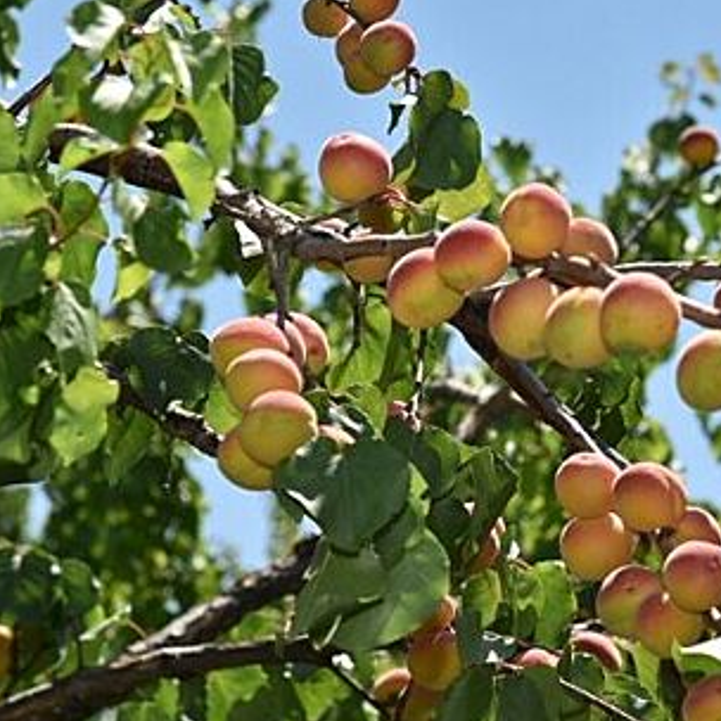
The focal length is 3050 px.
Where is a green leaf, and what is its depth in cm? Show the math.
Position in the image: (352, 489)
Endpoints: (283, 485), (406, 489)
Apparent span = sqrt((406 - 283)**2 + (489 - 485)**2) = 123 px
Real span ~ 6.5 cm
Distance from the camera = focal length * real span / apparent span = 3050 * 6.5 / 123 = 161.2 cm
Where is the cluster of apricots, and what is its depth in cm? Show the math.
Position in the image: (269, 394)
Endpoints: (259, 489), (273, 321)
Apparent span = sqrt((273 - 259)**2 + (489 - 321)**2) = 169 px
Real span ~ 9.1 cm
Distance from the camera = focal length * real span / apparent span = 3050 * 9.1 / 169 = 164.2 cm
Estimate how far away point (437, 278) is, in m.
1.704
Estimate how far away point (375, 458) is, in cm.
162.2
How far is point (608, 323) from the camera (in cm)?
159.3
